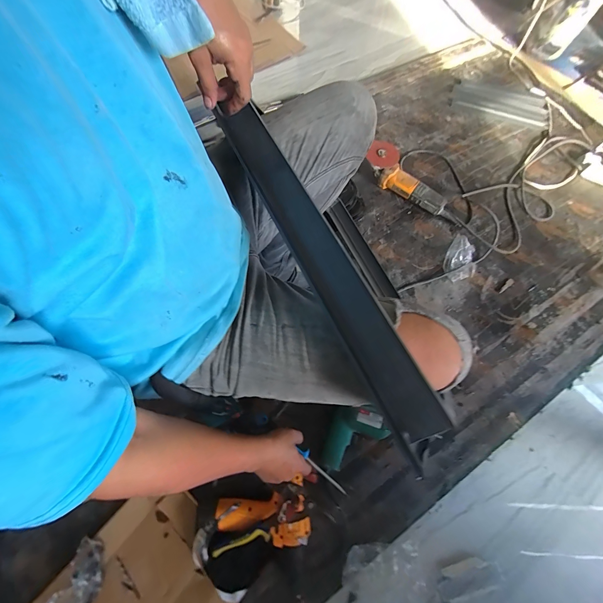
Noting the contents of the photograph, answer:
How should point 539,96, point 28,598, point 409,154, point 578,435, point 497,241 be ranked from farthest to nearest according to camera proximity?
point 539,96 → point 409,154 → point 497,241 → point 578,435 → point 28,598

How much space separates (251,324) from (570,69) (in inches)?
79.78

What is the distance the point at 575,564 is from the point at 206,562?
78.3 centimetres

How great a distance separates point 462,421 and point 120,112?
79.2 cm

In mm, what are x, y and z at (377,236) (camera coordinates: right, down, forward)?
(226, -193, 849)

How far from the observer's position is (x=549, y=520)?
684 millimetres

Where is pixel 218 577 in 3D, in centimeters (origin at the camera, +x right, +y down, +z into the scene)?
(-14.3, 47.5, 49.0)

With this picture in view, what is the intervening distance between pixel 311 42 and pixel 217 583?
7.085 feet

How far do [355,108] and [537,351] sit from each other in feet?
2.39

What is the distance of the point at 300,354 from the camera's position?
0.34 metres

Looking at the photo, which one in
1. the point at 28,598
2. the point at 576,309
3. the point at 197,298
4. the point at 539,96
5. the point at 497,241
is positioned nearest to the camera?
the point at 197,298

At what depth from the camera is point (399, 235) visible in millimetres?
867

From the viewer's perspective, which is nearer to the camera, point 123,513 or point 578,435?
point 123,513

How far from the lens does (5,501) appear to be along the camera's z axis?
6.60 inches

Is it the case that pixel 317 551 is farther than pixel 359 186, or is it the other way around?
pixel 359 186

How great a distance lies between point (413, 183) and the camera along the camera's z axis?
0.86 metres

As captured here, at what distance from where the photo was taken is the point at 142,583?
52.6 cm

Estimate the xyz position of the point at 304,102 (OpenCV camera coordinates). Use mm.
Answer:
(5, -301, 431)

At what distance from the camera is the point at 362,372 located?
0.924ft

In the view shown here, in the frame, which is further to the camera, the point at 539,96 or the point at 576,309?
the point at 539,96

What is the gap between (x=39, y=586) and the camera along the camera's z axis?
20.66 inches

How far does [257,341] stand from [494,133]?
48.68 inches

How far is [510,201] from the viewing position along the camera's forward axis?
3.073 feet
